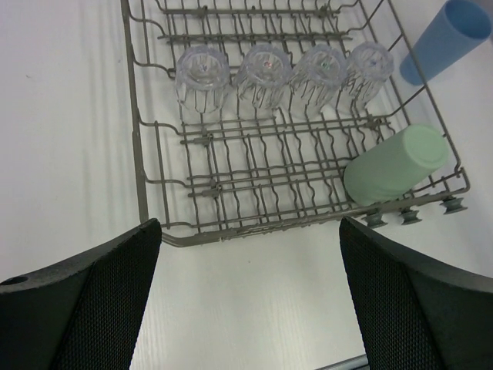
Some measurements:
**Question:** Width of the light green cup greater than 8 cm? Answer in JSON.
**Answer:** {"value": false}

**Question:** How distant is the rack at (x=228, y=176) from the light green cup at (x=386, y=171) in centimetres? Answer in JSON.
**Answer:** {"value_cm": 21.4}

**Question:** The light green cup and the rack: which of them is farther from the lens? Answer in JSON.
**Answer:** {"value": "rack"}

**Question:** If you measured the light green cup with a tape, what would you get along its longest side in centimetres? Answer in JSON.
**Answer:** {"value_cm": 14.3}

